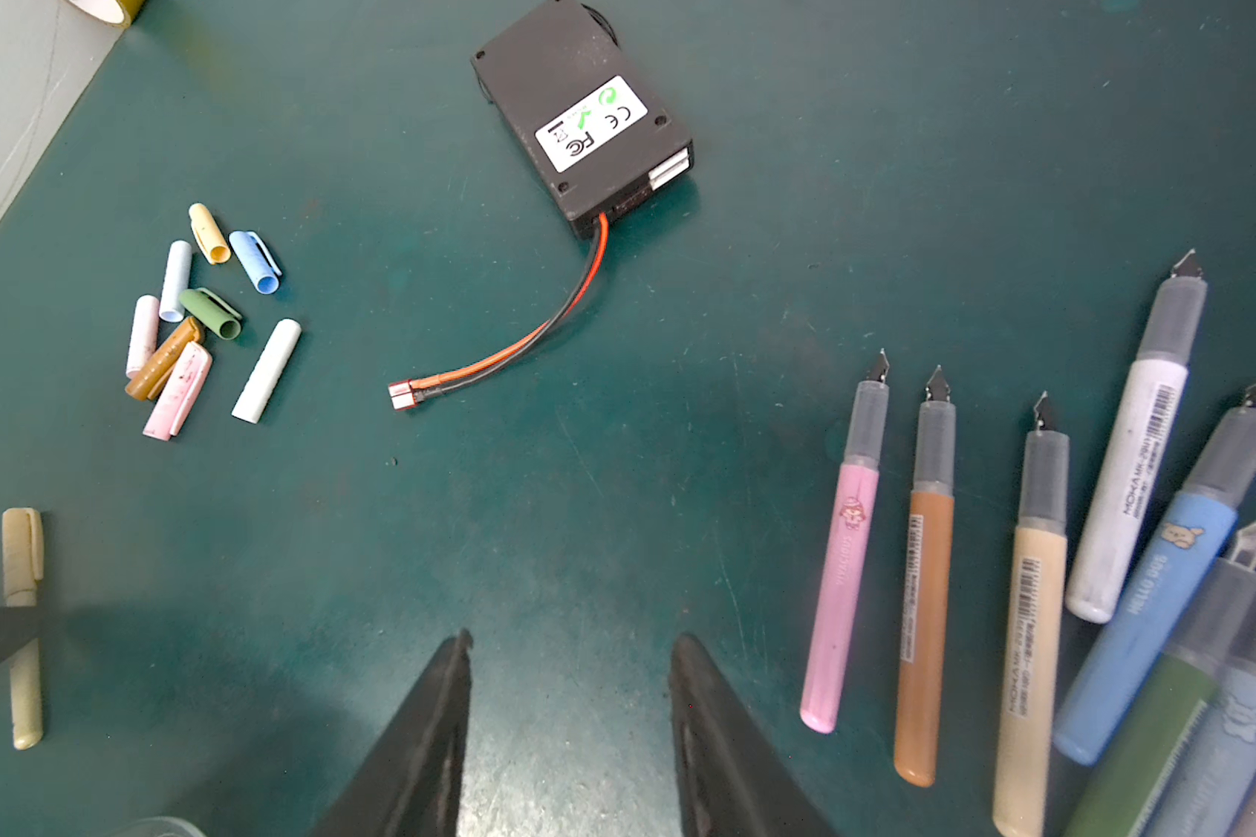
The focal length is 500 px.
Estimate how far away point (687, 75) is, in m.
0.274
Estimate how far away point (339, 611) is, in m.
0.230
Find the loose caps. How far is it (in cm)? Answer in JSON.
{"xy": [191, 328], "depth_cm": 31.9}
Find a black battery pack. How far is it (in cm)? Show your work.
Position in the image: (582, 111)
Edge pixels: (524, 150), (637, 71)
Apparent size = √((637 - 524)² + (150 - 71)²) = 138 px
Physical size ≈ 6.7 cm
Depth = focal length × physical size / apparent size = 500 × 6.7 / 138 = 24.3 cm
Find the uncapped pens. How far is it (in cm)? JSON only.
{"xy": [926, 566], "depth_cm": 16.0}
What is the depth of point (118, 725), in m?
0.246
